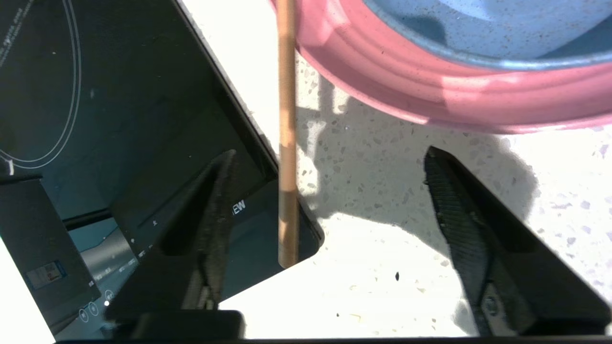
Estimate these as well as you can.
Report the depth value at the plate located at 430,95. Reply in plain English.
Answer:
Depth: 11.9 centimetres.
Report the depth value at pixel 18,298. Reply in plain English.
Answer:
That's 34.2 centimetres.
does the camera sit more than 52 centimetres from the black cooktop located at 119,119
Answer:
No
